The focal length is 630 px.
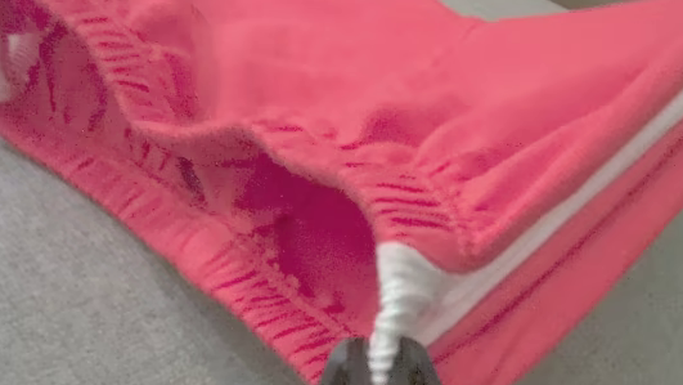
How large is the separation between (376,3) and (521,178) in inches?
7.25

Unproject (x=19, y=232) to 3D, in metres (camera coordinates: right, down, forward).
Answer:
(-0.085, 0.011, 0.171)

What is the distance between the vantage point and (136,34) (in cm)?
20.0

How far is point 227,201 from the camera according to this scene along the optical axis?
0.182m

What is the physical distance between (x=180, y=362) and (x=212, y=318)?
1.6 centimetres

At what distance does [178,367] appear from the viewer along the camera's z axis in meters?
0.150

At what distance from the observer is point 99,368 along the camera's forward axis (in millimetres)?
144

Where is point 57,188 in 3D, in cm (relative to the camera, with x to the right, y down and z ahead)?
(-8.2, -0.1, 18.9)

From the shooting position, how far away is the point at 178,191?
7.40 inches

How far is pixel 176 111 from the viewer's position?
0.622ft

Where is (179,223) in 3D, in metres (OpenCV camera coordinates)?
(-0.045, 0.009, 0.179)

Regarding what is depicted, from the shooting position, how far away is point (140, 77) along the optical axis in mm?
186

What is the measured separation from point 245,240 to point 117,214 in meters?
0.037

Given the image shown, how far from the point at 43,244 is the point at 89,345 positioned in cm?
3.6

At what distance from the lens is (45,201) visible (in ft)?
0.600

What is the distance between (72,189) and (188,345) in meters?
0.065

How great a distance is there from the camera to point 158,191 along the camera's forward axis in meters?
0.187

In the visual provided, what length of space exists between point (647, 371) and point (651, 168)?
0.277ft
